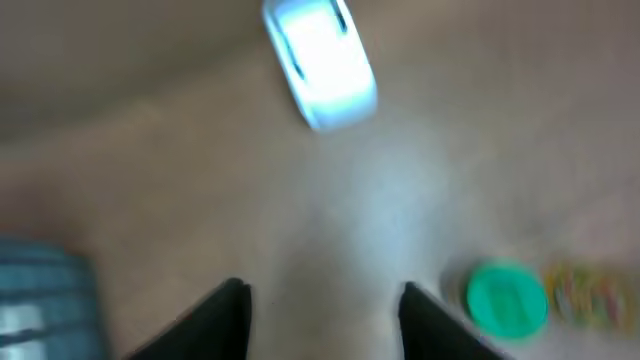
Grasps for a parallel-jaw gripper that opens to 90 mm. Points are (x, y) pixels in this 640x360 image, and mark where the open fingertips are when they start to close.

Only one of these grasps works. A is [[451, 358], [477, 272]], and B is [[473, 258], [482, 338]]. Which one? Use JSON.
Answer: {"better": "B", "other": "finger_hits_object"}

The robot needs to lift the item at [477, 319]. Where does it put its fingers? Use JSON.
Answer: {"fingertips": [[480, 339], [503, 253]]}

